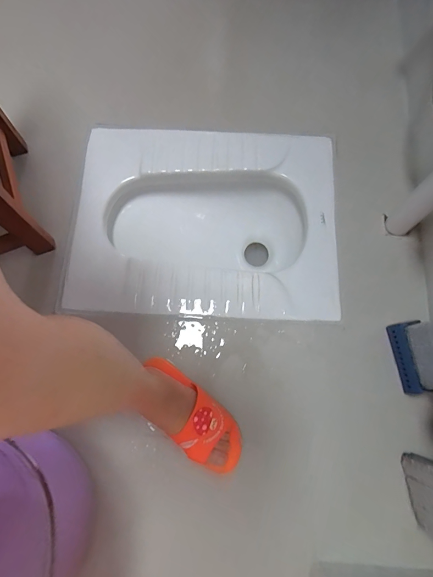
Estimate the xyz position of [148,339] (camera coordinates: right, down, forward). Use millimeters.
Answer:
(-134, 101, 657)

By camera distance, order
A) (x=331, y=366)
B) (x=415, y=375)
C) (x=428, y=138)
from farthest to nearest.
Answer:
(x=428, y=138), (x=331, y=366), (x=415, y=375)

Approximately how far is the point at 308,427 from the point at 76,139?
2.611 ft

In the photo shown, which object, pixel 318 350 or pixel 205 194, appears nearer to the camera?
pixel 318 350

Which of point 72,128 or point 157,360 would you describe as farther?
point 72,128

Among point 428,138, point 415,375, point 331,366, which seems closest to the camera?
point 415,375

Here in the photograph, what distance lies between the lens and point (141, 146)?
0.707 m

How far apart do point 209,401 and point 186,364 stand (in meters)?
0.104

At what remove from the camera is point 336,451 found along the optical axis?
624 millimetres

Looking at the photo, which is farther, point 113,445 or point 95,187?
point 95,187

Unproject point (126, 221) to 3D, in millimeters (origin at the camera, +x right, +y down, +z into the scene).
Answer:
(-208, -155, 771)

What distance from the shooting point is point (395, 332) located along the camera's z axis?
59.9cm

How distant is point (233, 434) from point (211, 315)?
8.50 inches

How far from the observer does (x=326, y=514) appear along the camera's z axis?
57.9 cm

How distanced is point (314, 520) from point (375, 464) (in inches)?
5.98

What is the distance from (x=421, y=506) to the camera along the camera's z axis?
52.1cm

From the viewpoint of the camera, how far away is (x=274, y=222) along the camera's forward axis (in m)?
0.844

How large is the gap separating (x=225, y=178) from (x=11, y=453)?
61.5 centimetres

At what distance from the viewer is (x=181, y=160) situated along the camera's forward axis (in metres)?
0.716

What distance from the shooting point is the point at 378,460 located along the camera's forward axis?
24.28 inches

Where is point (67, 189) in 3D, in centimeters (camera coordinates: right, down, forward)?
(-35.6, -23.7, 80.0)

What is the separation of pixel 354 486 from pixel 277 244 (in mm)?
557

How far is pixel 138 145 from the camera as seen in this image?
0.709 metres
